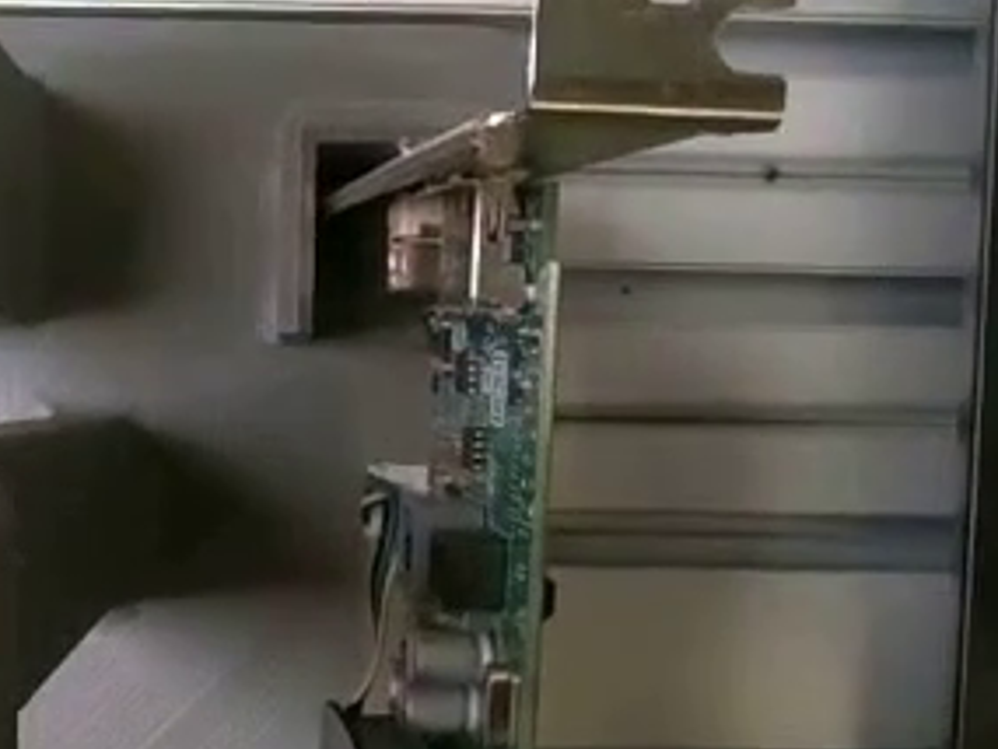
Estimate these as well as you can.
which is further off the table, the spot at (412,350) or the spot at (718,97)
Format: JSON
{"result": "spot at (718,97)"}

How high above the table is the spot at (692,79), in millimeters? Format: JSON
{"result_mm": 126}

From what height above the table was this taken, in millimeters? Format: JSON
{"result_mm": 222}

